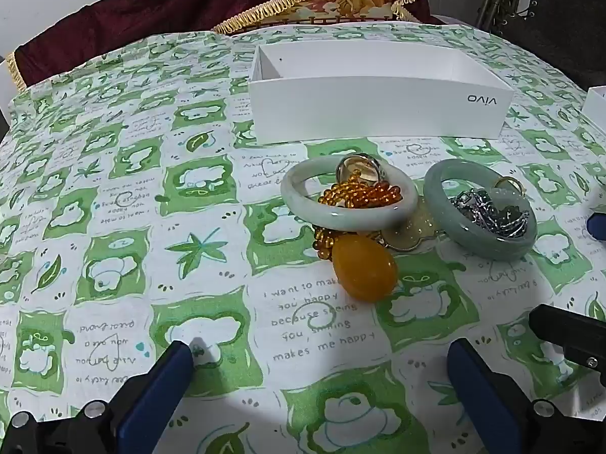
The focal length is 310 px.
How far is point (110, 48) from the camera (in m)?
0.312
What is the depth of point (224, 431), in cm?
9.3
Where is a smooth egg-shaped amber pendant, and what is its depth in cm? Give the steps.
Position in the image: (365, 269)
Endpoints: (335, 239), (389, 293)
Size in the image = sqrt((389 - 335)**2 + (293 - 239)**2) = 76 px
Physical size ~ 3.2 cm
Distance = focal length * physical size / size in the image = 310 * 3.2 / 76 = 13.1 cm
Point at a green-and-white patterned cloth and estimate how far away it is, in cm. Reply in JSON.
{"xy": [127, 221], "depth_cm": 15.1}
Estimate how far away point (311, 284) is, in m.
0.131
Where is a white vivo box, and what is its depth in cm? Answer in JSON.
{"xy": [312, 89], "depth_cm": 16.6}
